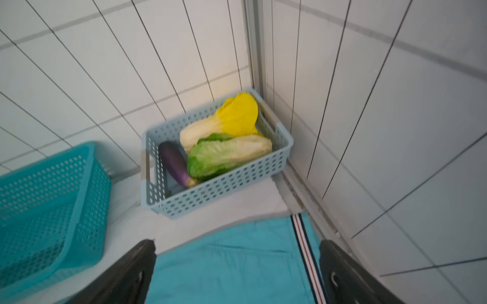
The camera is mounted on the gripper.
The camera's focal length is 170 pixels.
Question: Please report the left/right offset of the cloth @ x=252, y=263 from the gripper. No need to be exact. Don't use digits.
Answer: Right: two centimetres

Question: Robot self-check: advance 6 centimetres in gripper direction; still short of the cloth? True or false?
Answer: True

